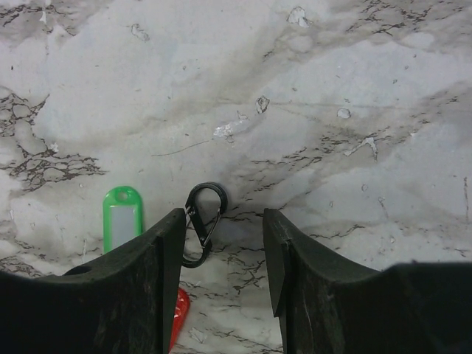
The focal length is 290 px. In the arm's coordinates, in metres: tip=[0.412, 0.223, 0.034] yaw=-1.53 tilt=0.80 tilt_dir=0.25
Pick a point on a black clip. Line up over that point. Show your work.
Black clip: at (203, 225)
Going straight down, the gripper lands at: (230, 208)
Error right in the image: about -0.015 m
Error up in the image: about -0.010 m
Image right, in the arm's axes = (cos(yaw), sin(yaw)) = (cos(-1.53), sin(-1.53)) = (0.041, -0.999)
Image up, in the arm's axes = (-sin(yaw), cos(yaw)) = (0.999, 0.041)
Move = error right * image right + error up * image up = -0.015 * (0.041, -0.999) + (-0.010) * (0.999, 0.041) = (-0.011, 0.015) m
Goal = tip + move = (0.412, 0.223) + (-0.011, 0.015) = (0.401, 0.238) m
Length of the move = sqrt((-0.011)^2 + 0.015^2) = 0.019 m
Already lined up (within 0.02 m)? 0.019 < 0.02, so yes
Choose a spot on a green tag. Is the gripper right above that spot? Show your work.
Green tag: at (122, 217)
Going straight down, the gripper lands at: (230, 208)
Error right in the image: about -0.064 m
Error up in the image: about -0.007 m
Image right, in the arm's axes = (cos(yaw), sin(yaw)) = (cos(-1.53), sin(-1.53)) = (0.041, -0.999)
Image up, in the arm's axes = (-sin(yaw), cos(yaw)) = (0.999, 0.041)
Move = error right * image right + error up * image up = -0.064 * (0.041, -0.999) + (-0.007) * (0.999, 0.041) = (-0.010, 0.064) m
Goal = tip + move = (0.412, 0.223) + (-0.010, 0.064) = (0.402, 0.287) m
Length of the move = sqrt((-0.010)^2 + 0.064^2) = 0.065 m
Lined up (within 0.02 m)? 0.065 >= 0.02, so no
